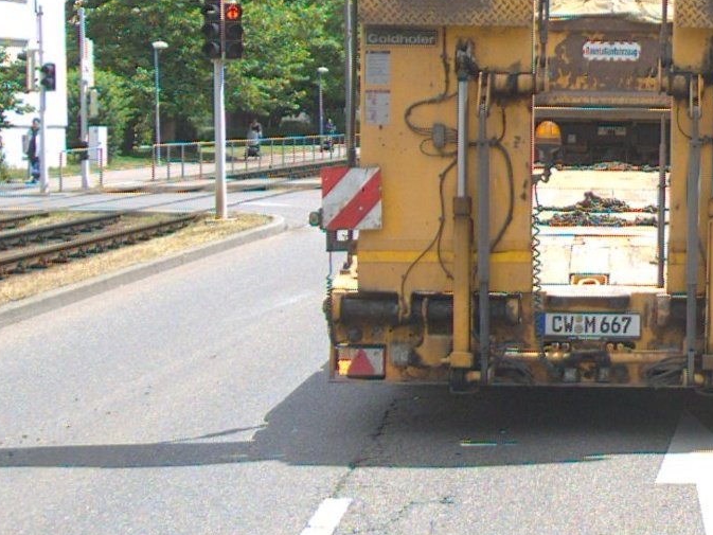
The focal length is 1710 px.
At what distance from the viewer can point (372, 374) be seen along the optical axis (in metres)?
8.56

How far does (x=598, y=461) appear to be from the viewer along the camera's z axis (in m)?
7.77

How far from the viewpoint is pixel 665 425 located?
873cm

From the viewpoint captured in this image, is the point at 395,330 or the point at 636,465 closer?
the point at 636,465

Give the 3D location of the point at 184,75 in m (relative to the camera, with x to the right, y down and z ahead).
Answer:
(-6.68, -7.22, 68.97)

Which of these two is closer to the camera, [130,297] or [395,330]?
[395,330]

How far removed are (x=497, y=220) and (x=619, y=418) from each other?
4.59ft

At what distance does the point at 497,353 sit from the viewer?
26.9 feet

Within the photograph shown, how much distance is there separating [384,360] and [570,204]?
14.3 feet

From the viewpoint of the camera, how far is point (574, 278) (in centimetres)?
854

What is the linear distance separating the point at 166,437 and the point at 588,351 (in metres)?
2.07

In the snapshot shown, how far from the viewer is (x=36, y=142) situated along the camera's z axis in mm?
45941

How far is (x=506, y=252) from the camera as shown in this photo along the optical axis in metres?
8.24

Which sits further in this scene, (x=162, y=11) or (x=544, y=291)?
(x=162, y=11)

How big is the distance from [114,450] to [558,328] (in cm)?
216

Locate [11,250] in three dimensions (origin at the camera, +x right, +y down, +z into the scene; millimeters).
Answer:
(-4572, -243, 24103)

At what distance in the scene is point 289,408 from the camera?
372 inches

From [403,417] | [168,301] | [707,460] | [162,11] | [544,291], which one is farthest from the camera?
[162,11]

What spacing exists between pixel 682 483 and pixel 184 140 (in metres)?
67.7

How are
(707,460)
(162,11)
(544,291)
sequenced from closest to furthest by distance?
(707,460) < (544,291) < (162,11)

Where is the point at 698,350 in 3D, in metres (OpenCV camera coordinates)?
(1.62, 0.38, 8.05)

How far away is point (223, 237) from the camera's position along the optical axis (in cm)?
2287

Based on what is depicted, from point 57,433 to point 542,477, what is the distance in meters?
2.45
